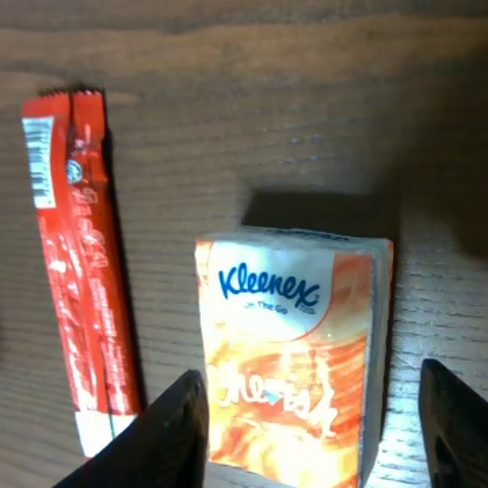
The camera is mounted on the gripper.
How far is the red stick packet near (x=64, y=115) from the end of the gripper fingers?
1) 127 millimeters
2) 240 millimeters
1)
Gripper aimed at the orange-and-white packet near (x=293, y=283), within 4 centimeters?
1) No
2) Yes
2)
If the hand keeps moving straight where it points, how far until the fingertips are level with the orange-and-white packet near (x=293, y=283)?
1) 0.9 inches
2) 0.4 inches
1)
